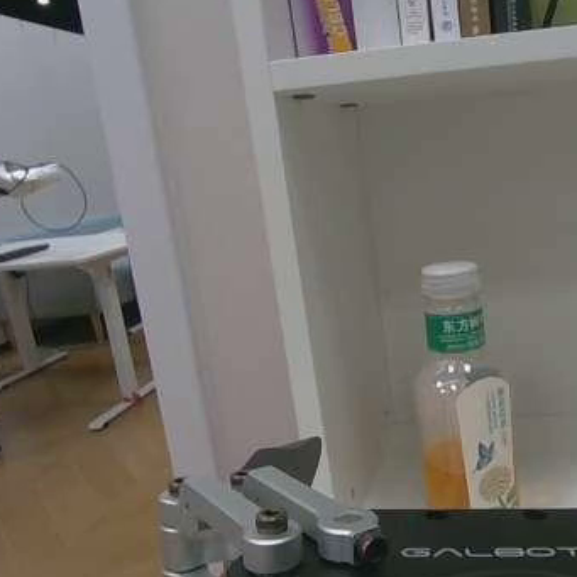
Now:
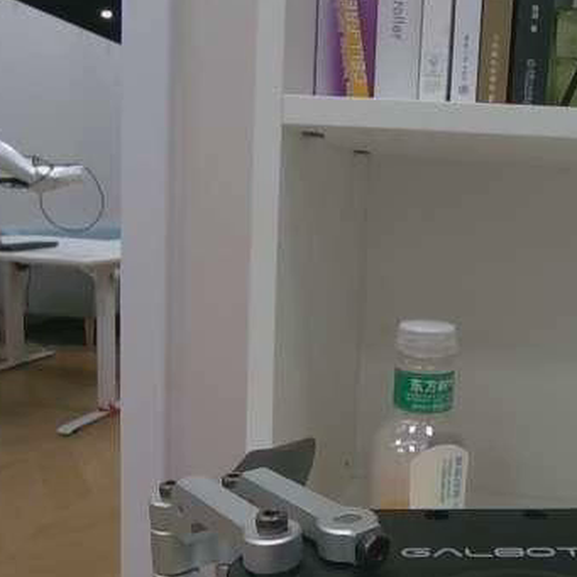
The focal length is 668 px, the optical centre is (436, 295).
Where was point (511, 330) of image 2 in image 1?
[524, 258]
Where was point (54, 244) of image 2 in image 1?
[46, 247]
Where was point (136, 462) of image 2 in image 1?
[183, 444]
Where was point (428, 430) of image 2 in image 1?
[467, 367]
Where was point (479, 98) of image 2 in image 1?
[463, 32]
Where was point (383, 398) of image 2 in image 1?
[417, 343]
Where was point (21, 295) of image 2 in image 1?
[23, 302]
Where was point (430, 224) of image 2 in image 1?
[428, 166]
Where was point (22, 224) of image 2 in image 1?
[10, 232]
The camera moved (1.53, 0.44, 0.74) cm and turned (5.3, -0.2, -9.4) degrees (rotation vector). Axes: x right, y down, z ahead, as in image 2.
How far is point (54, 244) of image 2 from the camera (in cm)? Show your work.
In image 1: (46, 247)
Lens distortion: small
Corrected for the turn = (46, 247) rotated by (-5.3, 0.2, 9.4) degrees = (60, 246)
Parallax in x = 60 - 54 = 6 px, too small to triangulate
Estimated depth ≈ 319.7 cm
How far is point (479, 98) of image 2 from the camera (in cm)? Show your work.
In image 1: (463, 32)
Lens distortion: small
Corrected for the turn = (463, 32) rotated by (-5.3, 0.2, 9.4) degrees = (501, 109)
Parallax in x = 501 - 479 = 22 px
Pixels from centre = 501 - 436 = 65 px
Depth = (focal length · move right - pixels from centre · move ahead) / parallax = (668 · 1.53 - 65 · 0.74) / 22 = (1022.04 - 48.1) / 22 = 973.94 / 22 = 44.3 cm
